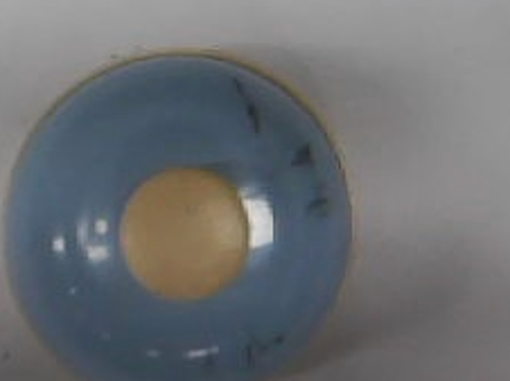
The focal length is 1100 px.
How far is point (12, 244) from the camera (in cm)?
17.9
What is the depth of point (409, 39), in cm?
21.2
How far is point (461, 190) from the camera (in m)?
0.21
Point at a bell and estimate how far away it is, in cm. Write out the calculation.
Position in the image: (179, 226)
Edges: (5, 228), (350, 228)
Size in the image = 350 - 5 = 345 px
Actual size ≈ 5.7 cm
Distance from the camera = focal length * actual size / size in the image = 1100 * 5.7 / 345 = 18.2 cm
